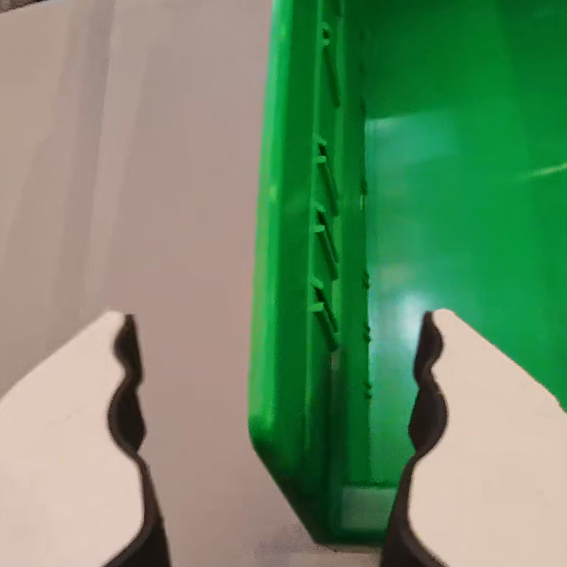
**does the surface at (34, 380) sit closer to the lens than the green bin at (303, 202) does**
yes

**Next: the surface at (482, 122) or the surface at (81, 91), which is closer to the camera?**
the surface at (482, 122)

**Depth of the surface at (30, 205) from the viewer (cm)?**
approx. 37 centimeters

**Compare the surface at (461, 58) with the surface at (362, 403): which one is closer to the camera?**
the surface at (362, 403)

**The surface at (547, 491) is how far from the camera (cm)?**
approx. 7 centimeters

**Now find how far the surface at (30, 205) is from the green bin at (303, 202). Answer in cm.**
approx. 29 centimeters

**Q: distance between the surface at (81, 91) and the surface at (482, 122) (cm)?**
approx. 30 centimeters

